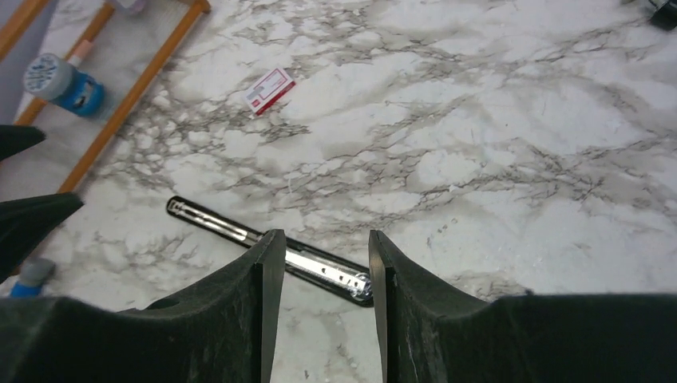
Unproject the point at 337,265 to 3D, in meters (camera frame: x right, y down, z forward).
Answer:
(-0.003, 0.079, 0.383)

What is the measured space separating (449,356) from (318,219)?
36.5 cm

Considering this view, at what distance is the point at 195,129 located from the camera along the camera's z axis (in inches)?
19.40

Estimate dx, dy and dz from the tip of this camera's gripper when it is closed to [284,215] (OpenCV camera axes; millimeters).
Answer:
(-63, 8, 277)

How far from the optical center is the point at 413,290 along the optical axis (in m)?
0.08

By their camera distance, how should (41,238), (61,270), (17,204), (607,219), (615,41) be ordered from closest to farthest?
(17,204) < (41,238) < (607,219) < (615,41) < (61,270)

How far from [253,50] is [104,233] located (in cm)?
33.7

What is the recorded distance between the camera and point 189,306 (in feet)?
0.23

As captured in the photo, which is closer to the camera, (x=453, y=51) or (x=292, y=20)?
(x=453, y=51)

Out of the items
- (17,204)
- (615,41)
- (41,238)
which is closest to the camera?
(17,204)

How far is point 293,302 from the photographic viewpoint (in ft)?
1.30

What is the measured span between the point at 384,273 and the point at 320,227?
314 mm

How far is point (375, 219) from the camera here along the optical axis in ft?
1.30

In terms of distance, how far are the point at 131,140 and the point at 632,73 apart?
65.0cm

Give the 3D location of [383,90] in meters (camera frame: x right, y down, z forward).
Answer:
(0.054, -0.130, 0.437)

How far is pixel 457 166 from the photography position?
391 millimetres

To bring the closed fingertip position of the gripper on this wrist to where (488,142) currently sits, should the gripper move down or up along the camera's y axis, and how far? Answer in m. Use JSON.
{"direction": "up", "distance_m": 0.076}

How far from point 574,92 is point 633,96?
0.182 feet

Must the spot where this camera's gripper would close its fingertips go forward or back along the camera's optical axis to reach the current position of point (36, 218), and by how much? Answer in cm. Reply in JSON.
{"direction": "forward", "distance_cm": 7.9}

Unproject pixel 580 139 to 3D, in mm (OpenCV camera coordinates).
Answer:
(256, -58, 367)

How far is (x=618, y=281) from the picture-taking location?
0.33m

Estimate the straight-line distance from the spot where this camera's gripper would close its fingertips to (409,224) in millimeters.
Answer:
252

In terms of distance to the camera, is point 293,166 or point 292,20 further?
point 292,20

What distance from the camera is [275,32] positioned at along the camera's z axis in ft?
1.65

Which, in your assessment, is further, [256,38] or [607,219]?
[256,38]

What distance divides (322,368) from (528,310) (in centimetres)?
38.2

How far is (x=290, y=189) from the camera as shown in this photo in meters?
0.43
